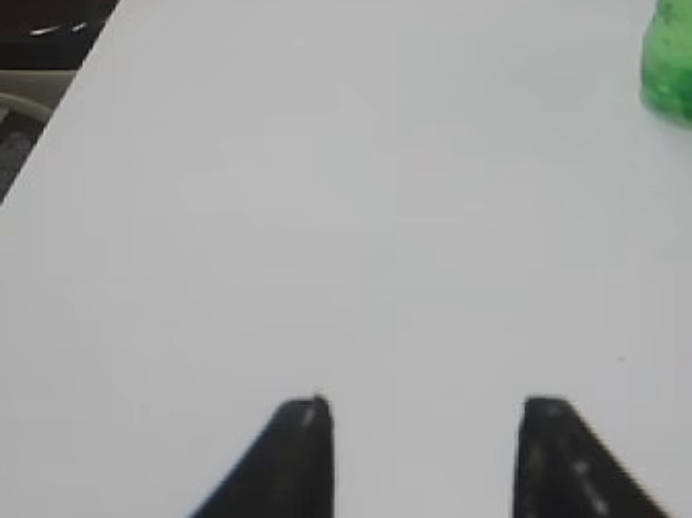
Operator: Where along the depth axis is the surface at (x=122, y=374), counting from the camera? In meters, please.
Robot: Around 0.407 meters
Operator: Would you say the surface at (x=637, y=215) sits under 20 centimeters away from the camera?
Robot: No
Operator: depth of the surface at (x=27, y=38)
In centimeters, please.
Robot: Around 82.9 centimeters
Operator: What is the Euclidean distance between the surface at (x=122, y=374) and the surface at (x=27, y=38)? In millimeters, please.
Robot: Around 507 millimeters
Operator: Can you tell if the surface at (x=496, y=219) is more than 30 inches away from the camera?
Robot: No
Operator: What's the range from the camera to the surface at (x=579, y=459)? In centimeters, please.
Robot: Around 10.0 centimeters
